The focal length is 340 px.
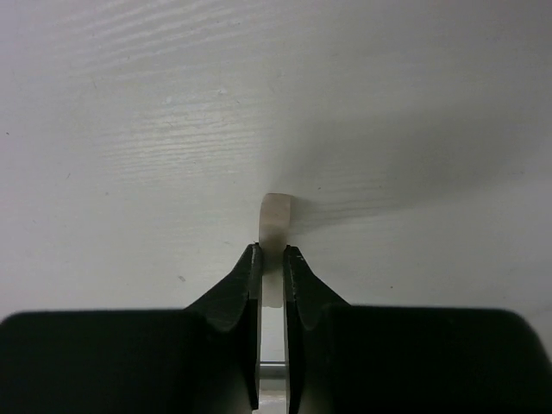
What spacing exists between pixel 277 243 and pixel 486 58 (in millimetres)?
95

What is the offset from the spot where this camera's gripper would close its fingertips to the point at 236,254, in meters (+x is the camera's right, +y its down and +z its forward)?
(-0.018, 0.003, 0.020)

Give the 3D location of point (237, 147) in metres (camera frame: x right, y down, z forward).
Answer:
(-0.014, -0.023, 0.131)

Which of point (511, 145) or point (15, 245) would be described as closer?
point (511, 145)

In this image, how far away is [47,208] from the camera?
6.41 inches

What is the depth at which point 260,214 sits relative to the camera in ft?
0.469

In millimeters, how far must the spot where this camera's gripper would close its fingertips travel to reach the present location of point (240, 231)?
20

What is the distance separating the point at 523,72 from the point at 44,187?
192 millimetres

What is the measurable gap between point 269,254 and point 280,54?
3.02 inches

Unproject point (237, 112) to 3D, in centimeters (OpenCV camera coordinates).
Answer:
(-1.3, -3.3, 12.2)

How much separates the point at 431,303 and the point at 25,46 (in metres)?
0.209

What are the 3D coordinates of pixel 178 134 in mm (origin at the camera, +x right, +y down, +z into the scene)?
(-36, -27, 130)

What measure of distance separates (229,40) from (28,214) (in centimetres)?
13.6

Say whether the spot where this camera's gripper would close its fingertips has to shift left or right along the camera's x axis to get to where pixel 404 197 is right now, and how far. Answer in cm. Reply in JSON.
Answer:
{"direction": "right", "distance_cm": 5.4}

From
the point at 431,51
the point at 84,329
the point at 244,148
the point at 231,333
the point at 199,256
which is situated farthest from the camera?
the point at 199,256

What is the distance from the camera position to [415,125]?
0.119m

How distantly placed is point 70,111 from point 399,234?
0.144 meters

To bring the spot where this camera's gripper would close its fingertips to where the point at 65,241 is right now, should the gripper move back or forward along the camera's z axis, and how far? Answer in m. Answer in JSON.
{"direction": "forward", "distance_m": 0.028}

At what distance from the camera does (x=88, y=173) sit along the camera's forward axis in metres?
0.147

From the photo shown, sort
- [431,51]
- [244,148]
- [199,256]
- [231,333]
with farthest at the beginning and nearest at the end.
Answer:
[199,256] > [244,148] > [431,51] > [231,333]

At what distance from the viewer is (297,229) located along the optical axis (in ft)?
0.506

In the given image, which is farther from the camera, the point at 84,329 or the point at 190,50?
the point at 190,50

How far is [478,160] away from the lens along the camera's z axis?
124 mm

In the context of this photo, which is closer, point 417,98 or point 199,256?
point 417,98

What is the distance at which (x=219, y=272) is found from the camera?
179 mm

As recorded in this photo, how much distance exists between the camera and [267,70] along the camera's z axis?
0.367 feet

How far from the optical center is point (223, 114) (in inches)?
4.85
